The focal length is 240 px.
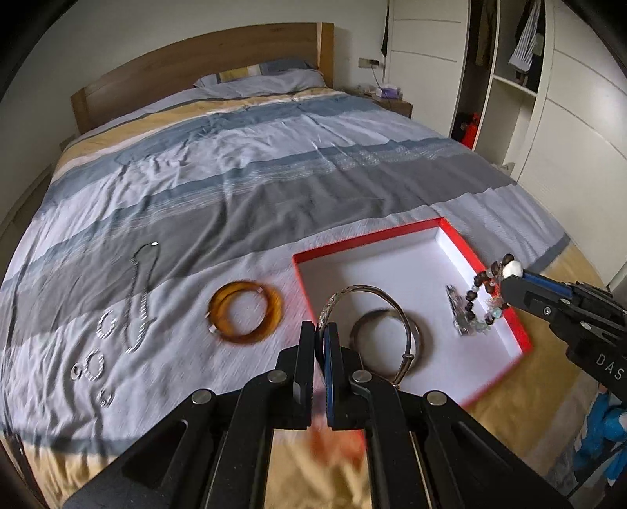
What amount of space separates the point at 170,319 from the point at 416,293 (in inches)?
11.25

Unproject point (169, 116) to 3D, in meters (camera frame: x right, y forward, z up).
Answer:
(-0.721, 0.834, 0.730)

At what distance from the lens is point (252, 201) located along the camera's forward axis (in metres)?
0.375

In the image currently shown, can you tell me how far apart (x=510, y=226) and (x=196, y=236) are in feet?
1.733

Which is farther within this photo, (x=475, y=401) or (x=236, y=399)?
(x=475, y=401)

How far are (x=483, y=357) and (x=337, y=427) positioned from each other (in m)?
0.233

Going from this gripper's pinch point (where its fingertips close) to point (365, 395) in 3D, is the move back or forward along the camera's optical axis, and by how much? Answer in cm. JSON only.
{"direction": "back", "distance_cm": 5.9}

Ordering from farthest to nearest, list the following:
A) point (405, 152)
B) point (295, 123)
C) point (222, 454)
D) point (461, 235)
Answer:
point (295, 123)
point (405, 152)
point (461, 235)
point (222, 454)

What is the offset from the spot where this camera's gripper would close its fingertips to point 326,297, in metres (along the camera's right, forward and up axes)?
(0.009, 0.130, 0.001)

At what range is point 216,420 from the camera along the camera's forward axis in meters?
0.062

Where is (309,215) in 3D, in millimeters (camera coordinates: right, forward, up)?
(-13, 346, 74)

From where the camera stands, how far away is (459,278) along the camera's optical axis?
0.896ft

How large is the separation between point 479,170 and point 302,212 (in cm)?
46.3

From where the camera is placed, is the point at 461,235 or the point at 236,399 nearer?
the point at 236,399

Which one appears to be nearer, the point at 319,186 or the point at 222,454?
the point at 222,454

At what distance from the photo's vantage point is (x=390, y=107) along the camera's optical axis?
1.367 meters

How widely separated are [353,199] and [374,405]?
0.341 m

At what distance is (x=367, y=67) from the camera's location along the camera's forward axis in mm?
1384

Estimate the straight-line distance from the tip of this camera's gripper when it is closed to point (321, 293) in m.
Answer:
0.132

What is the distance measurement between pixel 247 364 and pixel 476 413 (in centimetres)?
23.7

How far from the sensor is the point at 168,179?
1.473 ft

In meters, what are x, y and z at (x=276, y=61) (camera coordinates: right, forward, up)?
(-0.269, 1.109, 1.309)

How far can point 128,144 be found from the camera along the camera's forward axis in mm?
715

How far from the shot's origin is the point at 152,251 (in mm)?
303

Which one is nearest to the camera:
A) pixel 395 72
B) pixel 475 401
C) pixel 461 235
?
pixel 475 401

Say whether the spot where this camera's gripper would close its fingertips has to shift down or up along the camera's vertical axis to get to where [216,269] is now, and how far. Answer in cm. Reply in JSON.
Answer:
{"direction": "up", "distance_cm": 3.1}

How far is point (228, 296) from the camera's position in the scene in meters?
0.262
